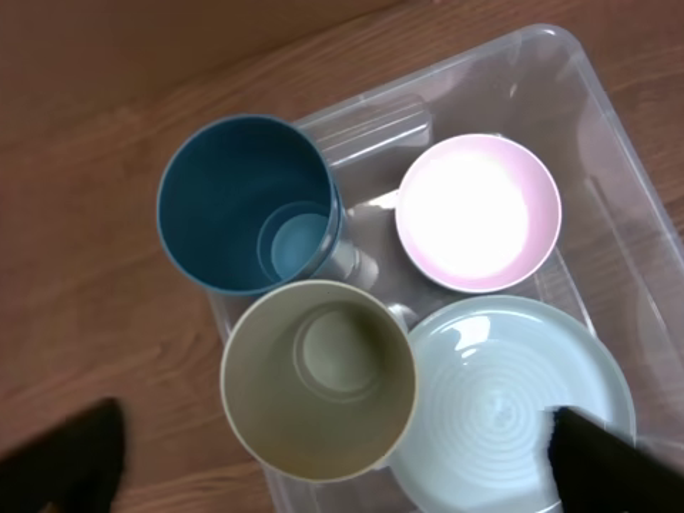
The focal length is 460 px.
If we only count the gripper's forward direction, how far is the light blue plate @ (512, 361) from the fingertips? Use centimetres. Round it. Reply in plain English. Answer: Measured along the approach axis, the fingertips are short of the light blue plate @ (512, 361) by 23 centimeters.
What depth does the camera see the blue cup @ (248, 207) at? Use centimetres. Round it. Reply in plain English. Answer: The estimated depth of the blue cup @ (248, 207) from the camera is 33 centimeters.
If the jaws kept going straight ahead, would they pass within 3 centimeters of the blue cup @ (248, 207)? Return a boolean. Answer: False
Should the end effector go left or right so it's aligned with the light blue plate @ (512, 361)? Reply in plain English. Answer: The lateral correction needed for the light blue plate @ (512, 361) is to the right.
